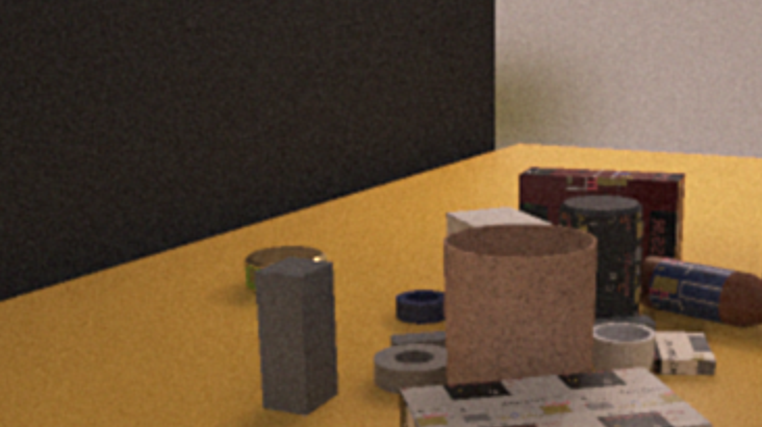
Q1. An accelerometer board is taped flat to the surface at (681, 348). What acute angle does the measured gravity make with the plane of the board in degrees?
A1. ~89°

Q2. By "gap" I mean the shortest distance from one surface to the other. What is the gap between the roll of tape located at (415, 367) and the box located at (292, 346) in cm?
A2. ~3.3 cm

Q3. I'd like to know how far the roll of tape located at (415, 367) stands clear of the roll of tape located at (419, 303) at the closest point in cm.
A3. ~11.1 cm

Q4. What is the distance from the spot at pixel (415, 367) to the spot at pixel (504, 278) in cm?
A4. ~14.4 cm

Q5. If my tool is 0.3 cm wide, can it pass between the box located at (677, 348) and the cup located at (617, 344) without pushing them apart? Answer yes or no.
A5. yes

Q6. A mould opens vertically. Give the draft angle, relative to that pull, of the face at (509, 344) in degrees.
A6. ~1°

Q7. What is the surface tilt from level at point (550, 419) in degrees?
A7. ~0°

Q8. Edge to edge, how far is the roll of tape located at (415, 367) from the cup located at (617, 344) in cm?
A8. ~10.5 cm

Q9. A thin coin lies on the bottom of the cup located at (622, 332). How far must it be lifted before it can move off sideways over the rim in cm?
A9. ~3.2 cm

